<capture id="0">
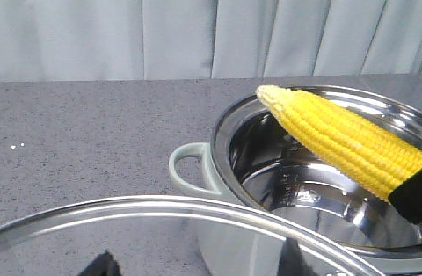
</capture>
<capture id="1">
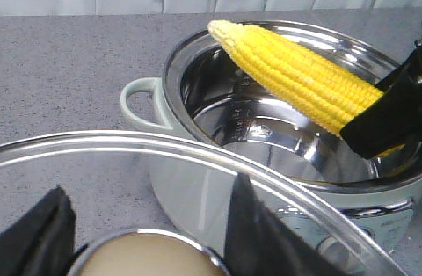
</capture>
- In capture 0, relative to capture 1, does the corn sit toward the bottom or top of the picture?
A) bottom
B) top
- A
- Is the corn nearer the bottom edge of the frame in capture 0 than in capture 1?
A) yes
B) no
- A
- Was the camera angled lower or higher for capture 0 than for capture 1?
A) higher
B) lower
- A
